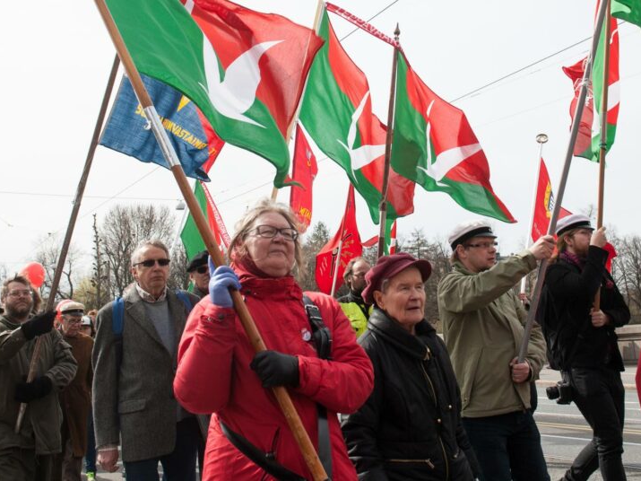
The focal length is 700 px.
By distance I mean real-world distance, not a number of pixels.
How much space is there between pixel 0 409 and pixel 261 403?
340cm

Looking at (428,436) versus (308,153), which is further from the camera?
(308,153)

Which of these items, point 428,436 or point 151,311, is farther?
point 151,311

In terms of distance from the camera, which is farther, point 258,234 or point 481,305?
point 481,305

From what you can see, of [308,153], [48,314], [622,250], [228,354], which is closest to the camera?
[228,354]

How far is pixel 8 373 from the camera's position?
17.3ft

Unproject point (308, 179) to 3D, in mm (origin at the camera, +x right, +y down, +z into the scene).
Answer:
(-132, -684, 7953)

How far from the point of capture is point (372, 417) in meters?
3.11

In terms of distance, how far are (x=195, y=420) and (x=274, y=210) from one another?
6.32ft

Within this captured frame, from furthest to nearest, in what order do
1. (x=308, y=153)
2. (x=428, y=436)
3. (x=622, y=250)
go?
(x=622, y=250) > (x=308, y=153) > (x=428, y=436)

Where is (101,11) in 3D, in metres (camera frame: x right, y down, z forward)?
(-0.94, -0.98, 3.02)

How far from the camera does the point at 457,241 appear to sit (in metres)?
4.47

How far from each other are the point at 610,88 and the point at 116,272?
5365cm

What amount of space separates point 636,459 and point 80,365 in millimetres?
5836

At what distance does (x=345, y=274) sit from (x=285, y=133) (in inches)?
122

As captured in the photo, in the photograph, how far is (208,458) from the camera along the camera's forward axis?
268cm

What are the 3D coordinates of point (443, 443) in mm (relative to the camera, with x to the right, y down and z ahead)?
(554, 915, 3175)

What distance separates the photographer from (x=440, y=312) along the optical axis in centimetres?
440

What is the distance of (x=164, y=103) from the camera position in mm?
4689

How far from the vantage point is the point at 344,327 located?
2988 mm

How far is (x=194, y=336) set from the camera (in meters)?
2.58

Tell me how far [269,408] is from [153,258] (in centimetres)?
197

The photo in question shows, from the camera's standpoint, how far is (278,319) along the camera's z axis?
278 cm
